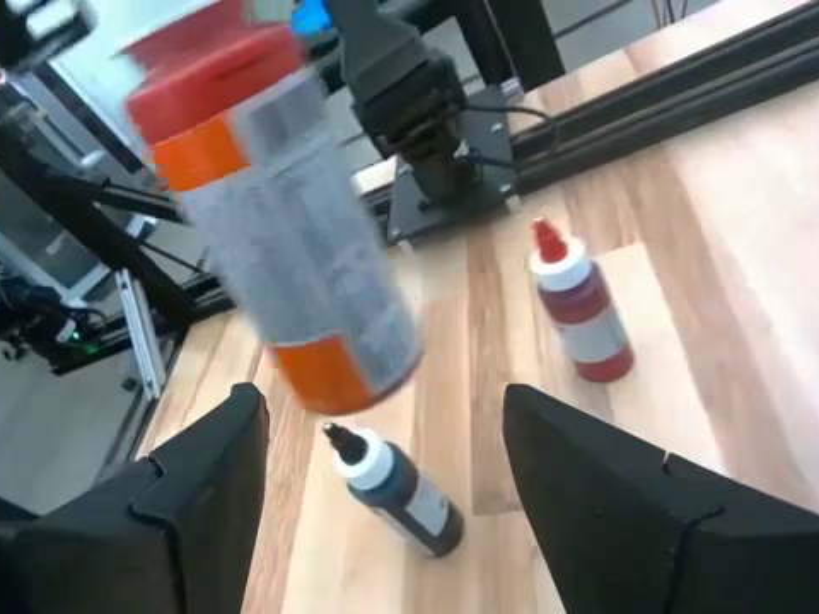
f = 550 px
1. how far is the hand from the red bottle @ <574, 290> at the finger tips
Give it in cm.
Approximately 21.3 cm
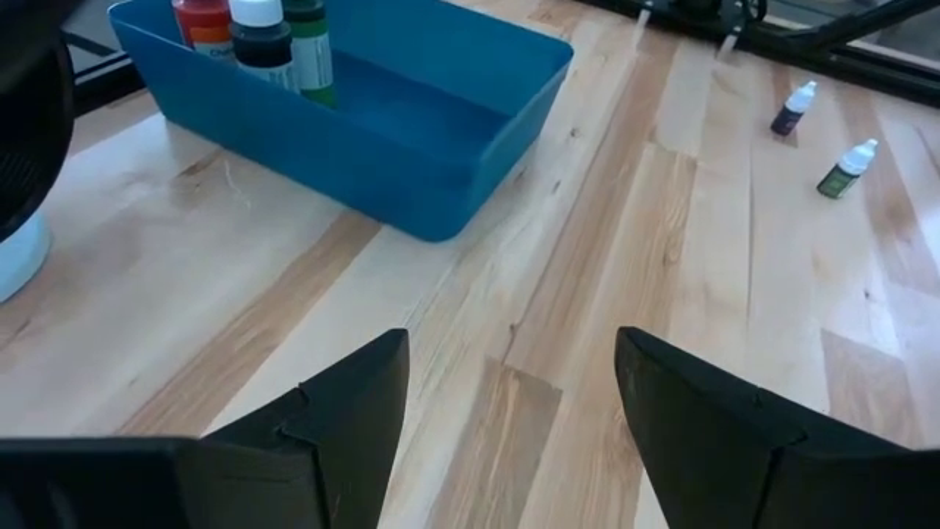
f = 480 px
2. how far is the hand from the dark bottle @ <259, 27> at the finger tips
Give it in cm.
Approximately 25.3 cm
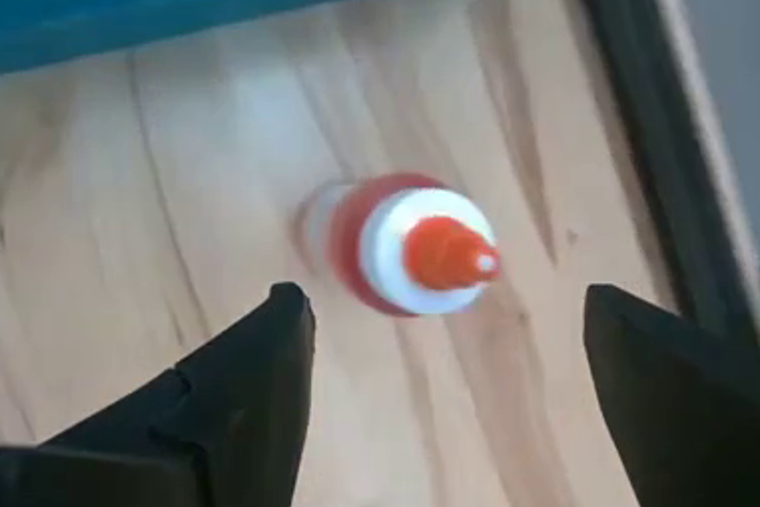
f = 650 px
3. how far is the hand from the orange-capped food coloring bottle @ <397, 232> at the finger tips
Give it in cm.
Approximately 2.9 cm
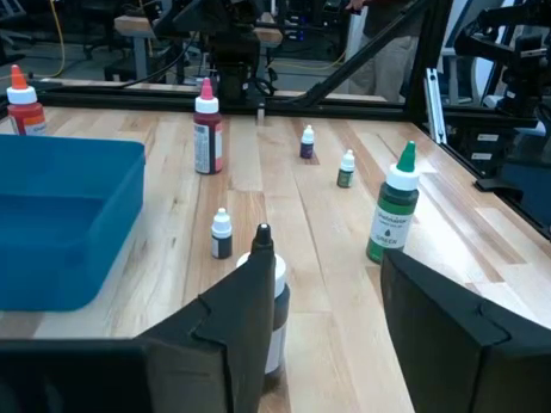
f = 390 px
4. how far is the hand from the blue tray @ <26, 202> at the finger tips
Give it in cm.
Approximately 42.2 cm
